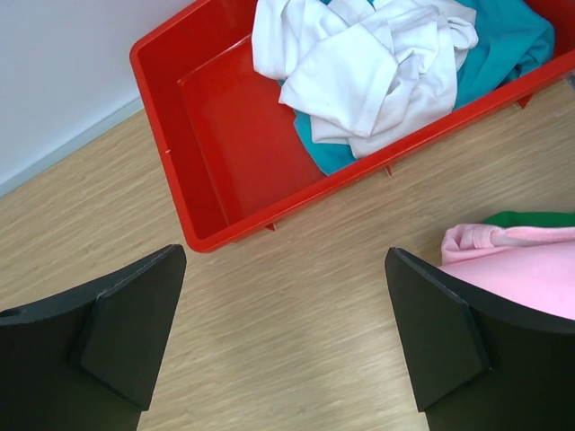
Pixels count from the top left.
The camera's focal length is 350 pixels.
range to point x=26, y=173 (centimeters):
58.0
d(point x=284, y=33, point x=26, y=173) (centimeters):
49.5
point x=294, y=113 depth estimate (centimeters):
43.5
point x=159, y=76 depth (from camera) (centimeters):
45.9
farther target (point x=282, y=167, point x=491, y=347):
point x=282, y=167
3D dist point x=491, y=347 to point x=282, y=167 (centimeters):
36.9
